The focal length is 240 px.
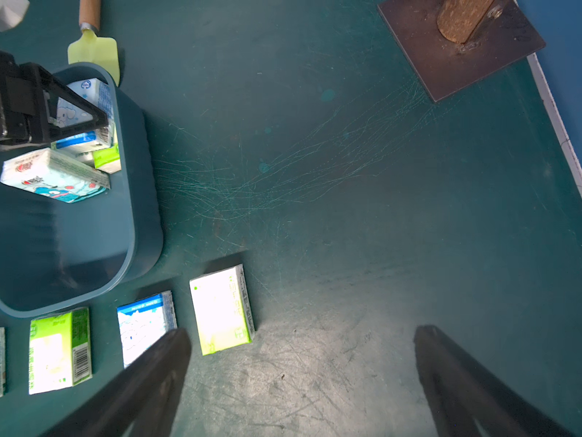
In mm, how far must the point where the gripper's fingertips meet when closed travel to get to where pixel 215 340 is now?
200

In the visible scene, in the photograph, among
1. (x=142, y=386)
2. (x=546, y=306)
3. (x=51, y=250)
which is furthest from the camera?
(x=51, y=250)

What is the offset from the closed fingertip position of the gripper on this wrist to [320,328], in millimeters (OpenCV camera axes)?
(30, 67, 180)

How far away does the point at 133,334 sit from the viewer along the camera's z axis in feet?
0.91

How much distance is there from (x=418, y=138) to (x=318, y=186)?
0.13 metres

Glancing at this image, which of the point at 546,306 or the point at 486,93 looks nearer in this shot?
the point at 546,306

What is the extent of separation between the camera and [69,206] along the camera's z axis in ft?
1.08

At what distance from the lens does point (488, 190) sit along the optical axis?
0.27 metres

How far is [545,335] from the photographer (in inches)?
9.83

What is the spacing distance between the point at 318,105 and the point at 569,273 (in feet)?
1.07

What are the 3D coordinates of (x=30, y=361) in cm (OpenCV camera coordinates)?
(-28.9, 14.8, 28.7)

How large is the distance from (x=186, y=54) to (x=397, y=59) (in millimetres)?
289

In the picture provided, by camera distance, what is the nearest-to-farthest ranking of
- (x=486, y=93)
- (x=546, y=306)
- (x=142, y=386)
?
(x=142, y=386) < (x=546, y=306) < (x=486, y=93)

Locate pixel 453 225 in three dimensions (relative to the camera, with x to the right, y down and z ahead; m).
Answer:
(0.184, 0.007, 0.272)

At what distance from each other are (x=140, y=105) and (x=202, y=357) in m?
0.32

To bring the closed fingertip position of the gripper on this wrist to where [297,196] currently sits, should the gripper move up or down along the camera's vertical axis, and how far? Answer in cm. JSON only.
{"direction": "up", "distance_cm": 7.2}

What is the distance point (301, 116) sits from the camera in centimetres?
30.9

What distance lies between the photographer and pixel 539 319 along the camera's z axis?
0.25m

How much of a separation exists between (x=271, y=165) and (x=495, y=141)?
26.6 cm

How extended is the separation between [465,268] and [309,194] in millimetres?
189

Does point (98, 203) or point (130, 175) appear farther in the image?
point (98, 203)

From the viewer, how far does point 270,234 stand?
297mm

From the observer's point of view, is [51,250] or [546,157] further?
[51,250]

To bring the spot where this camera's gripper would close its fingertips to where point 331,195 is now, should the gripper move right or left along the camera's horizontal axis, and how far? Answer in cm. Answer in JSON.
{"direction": "right", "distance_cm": 4.6}

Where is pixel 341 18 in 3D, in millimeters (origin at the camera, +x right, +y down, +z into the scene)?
(68, -252, 318)

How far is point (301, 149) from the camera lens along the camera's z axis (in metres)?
0.30

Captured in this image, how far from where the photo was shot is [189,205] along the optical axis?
31.3 cm
